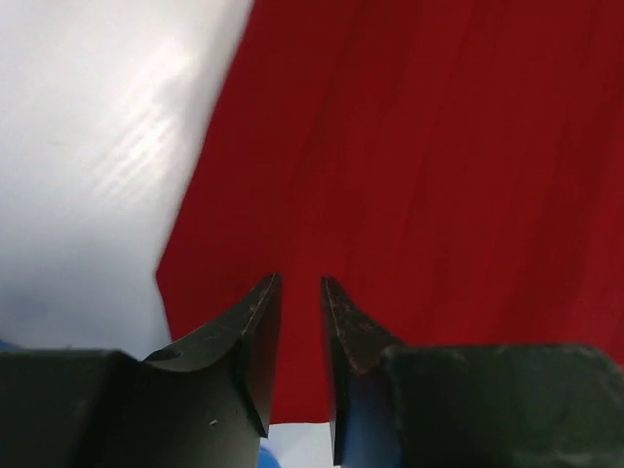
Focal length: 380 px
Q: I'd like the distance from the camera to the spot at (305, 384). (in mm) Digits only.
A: 255
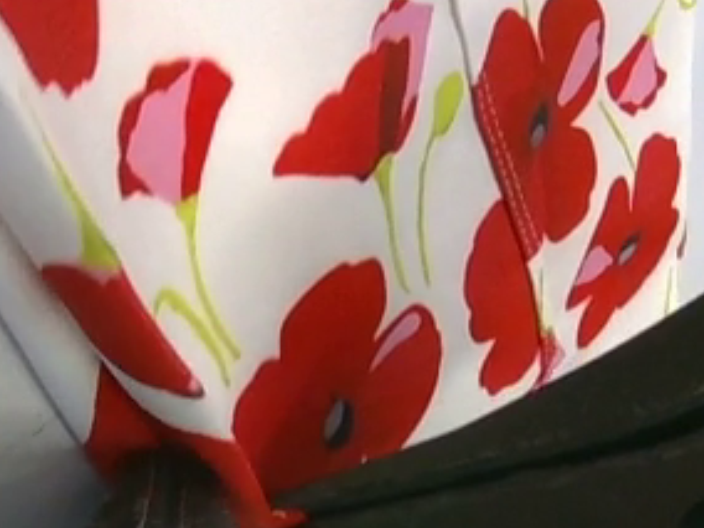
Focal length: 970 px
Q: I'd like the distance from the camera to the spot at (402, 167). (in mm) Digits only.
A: 189
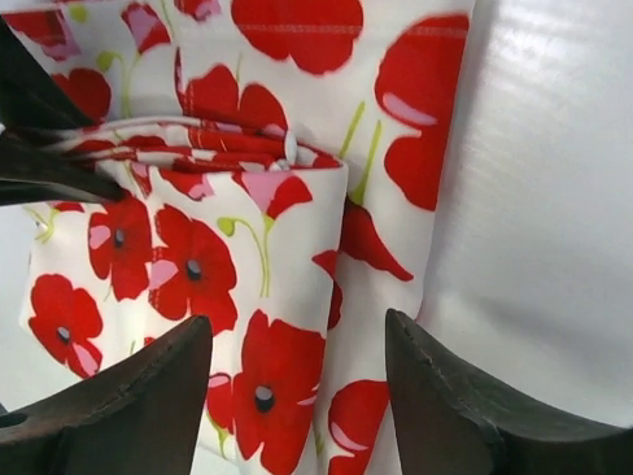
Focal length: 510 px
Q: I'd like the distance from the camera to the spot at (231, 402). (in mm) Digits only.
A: 219
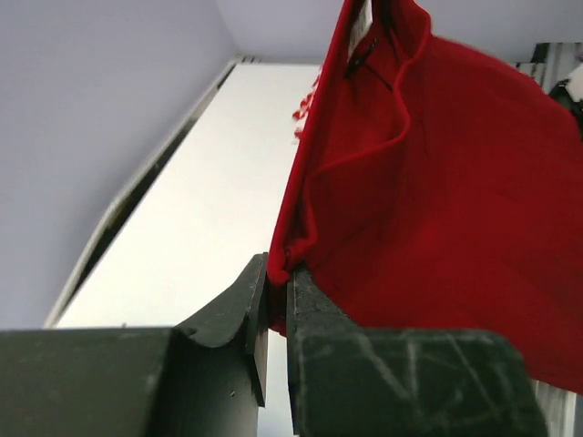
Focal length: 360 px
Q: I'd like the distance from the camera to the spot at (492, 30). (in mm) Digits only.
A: 713
